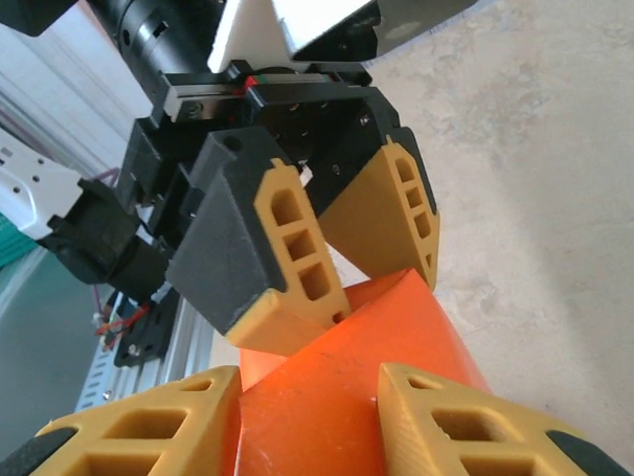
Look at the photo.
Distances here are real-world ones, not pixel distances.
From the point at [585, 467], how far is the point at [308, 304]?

7.0 centimetres

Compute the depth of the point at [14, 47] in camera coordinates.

58.1 centimetres

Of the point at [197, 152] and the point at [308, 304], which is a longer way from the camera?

the point at [197, 152]

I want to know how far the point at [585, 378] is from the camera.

23.6 centimetres

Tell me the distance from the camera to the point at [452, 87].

45.9 centimetres

